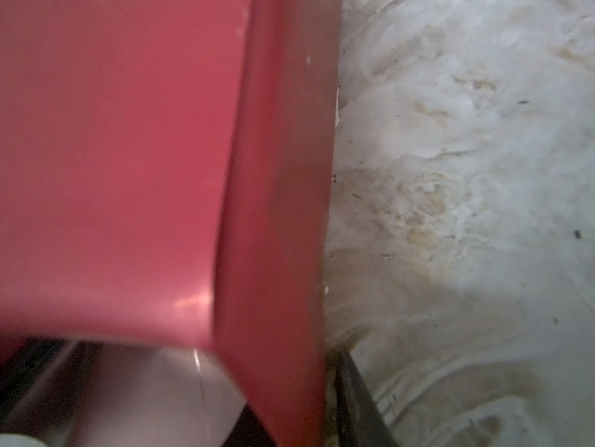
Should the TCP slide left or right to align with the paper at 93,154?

left

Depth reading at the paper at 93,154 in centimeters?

4.2

